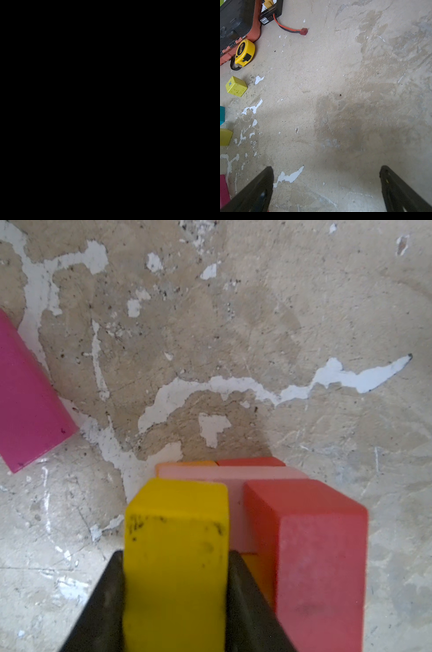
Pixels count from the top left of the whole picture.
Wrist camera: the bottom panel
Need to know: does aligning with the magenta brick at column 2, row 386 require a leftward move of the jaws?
Yes.
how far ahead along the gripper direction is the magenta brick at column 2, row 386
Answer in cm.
Roughly 5.0 centimetres.
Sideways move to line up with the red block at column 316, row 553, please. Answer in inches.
1.7 inches to the right.
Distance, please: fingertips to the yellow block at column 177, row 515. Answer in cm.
Roughly 2.9 centimetres.
